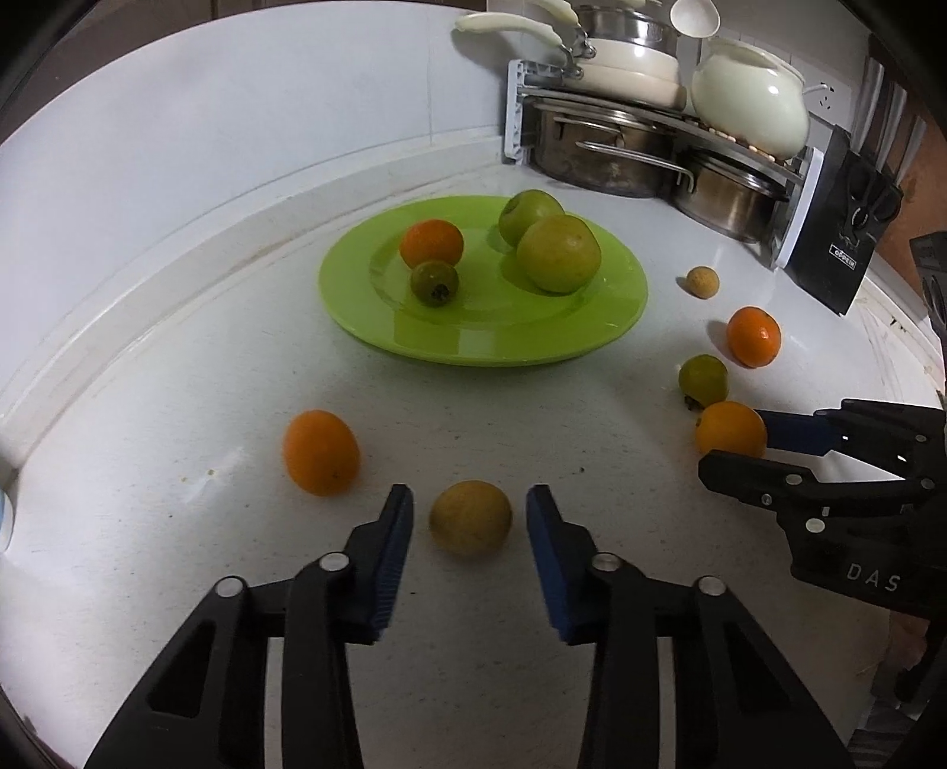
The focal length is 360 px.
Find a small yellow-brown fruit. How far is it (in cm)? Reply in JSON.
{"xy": [470, 517], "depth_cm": 11.7}
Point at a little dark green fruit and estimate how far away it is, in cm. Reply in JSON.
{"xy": [435, 283], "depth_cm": 19.8}
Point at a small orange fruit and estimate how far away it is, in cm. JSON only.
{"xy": [431, 244], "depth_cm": 21.0}
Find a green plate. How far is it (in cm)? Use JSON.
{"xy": [615, 307], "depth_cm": 20.0}
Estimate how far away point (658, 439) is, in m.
0.16
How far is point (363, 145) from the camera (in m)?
0.31
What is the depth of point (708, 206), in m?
0.34
